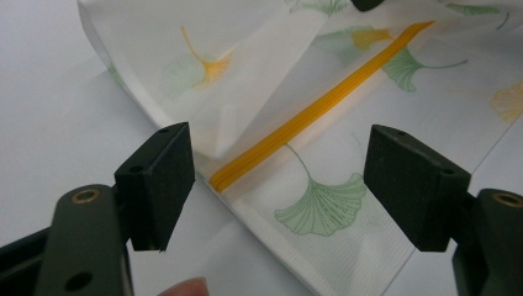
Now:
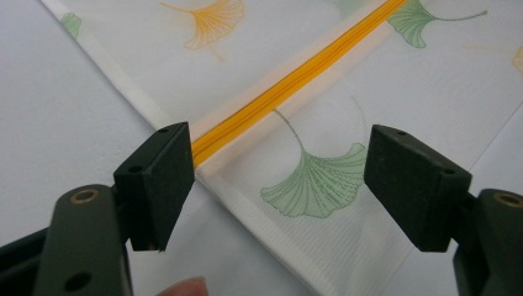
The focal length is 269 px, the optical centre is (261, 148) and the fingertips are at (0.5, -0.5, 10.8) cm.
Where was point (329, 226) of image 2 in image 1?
[333, 243]
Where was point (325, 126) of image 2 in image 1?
[328, 158]
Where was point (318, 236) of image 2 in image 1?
[323, 251]
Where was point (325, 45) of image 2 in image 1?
[329, 88]
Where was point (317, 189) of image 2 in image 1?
[322, 211]
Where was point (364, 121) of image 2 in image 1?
[362, 154]
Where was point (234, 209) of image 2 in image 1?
[253, 227]
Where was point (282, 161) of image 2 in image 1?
[293, 188]
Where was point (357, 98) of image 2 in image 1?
[356, 134]
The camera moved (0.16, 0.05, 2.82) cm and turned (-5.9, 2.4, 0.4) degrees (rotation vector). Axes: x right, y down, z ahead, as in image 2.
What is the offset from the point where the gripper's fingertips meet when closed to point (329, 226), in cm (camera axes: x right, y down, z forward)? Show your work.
Match in image 1: (333, 243)
Lens distortion: small
Without the rotation = (333, 243) rotated by (5.9, -2.4, -0.4) degrees = (320, 212)
Shift in y = 212 - 226 = -14 px
Pixels from centre = 212 - 148 = 64 px
Depth = (focal length · move down - pixels from centre · move ahead) / shift = (269 · 0.05 - 64 · 2.82) / (-14) = (13.45 - 180.48) / (-14) = -167.03 / (-14) = 11.9 cm
Right of the camera = (x - centre x) · depth / focal length = (329 - 261) · 11.9 / 269 = 3.0 cm
Down from the camera = (y - centre y) · depth / focal length = (226 - 148) · 11.9 / 269 = 3.5 cm
From the fingertips = (right, down, depth) - fingertips = (3.0, 3.5, 11.9) - (0.5, -0.5, 10.8) = (2.5, 4.0, 1.1) cm
Between the fingers? no
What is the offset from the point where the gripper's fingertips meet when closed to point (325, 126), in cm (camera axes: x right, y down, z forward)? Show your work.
Match in image 1: (328, 158)
Lens distortion: small
Without the rotation = (328, 158) rotated by (5.9, -2.4, -0.4) degrees = (316, 130)
Shift in x = 316 - 325 = -9 px, too small to triangulate
Depth ≈ 14.4 cm
Right of the camera = (x - centre x) · depth / focal length = (325 - 261) · 14.4 / 269 = 3.4 cm
Down from the camera = (y - centre y) · depth / focal length = (126 - 148) · 14.4 / 269 = -1.2 cm
From the fingertips = (right, down, depth) - fingertips = (3.4, -1.2, 14.4) - (0.5, -0.5, 10.8) = (2.9, -0.7, 3.6) cm
Between the fingers? no
